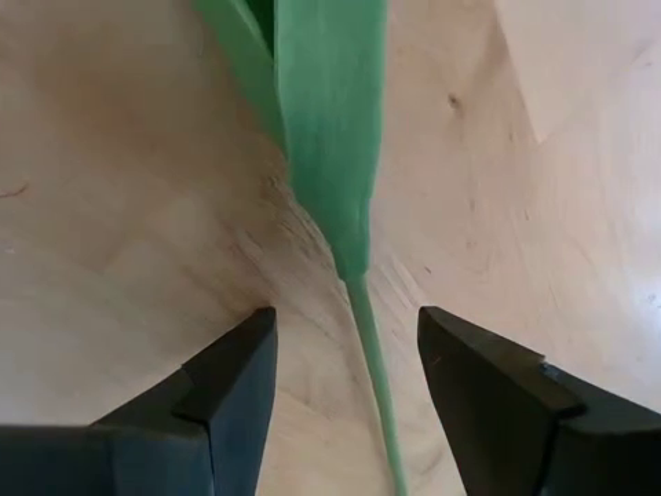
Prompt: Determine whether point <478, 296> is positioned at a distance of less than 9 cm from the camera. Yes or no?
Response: No

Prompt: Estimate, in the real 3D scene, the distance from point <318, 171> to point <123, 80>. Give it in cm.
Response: Somewhere around 3.8 cm.

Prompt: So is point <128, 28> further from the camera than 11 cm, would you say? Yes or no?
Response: No

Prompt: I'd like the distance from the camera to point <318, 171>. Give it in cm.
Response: Around 8.8 cm.

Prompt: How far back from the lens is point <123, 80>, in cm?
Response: It's about 6.8 cm away.

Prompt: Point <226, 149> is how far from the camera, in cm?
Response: Close to 8.2 cm.

